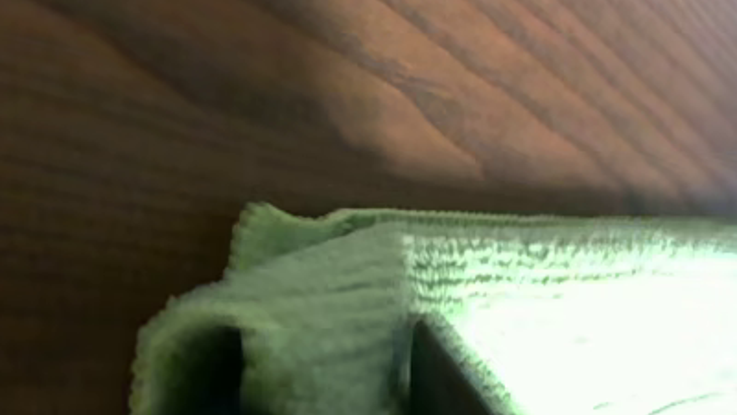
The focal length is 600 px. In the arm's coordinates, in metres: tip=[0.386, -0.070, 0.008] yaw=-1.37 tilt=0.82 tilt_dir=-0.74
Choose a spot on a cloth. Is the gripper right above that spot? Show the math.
Cloth: pixel (625, 323)
Going straight down, the gripper lands at: (256, 312)
Error right in the picture ≈ 0.111 m
Error up in the picture ≈ -0.021 m
Picture right, in the arm's axes = (cos(yaw), sin(yaw)) = (cos(-1.37), sin(-1.37)) = (0.199, -0.980)
Picture up, in the arm's axes = (-sin(yaw), cos(yaw)) = (0.980, 0.199)
Move = error right * picture right + error up * picture up = 0.111 * (0.199, -0.980) + (-0.021) * (0.980, 0.199) = (0.002, -0.113) m
New position = tip + move = (0.386, -0.070) + (0.002, -0.113) = (0.388, -0.183) m
Distance to move = sqrt(0.002^2 + (-0.113)^2) = 0.113 m
Lined up (within 0.02 m)? 0.113 >= 0.02, so no
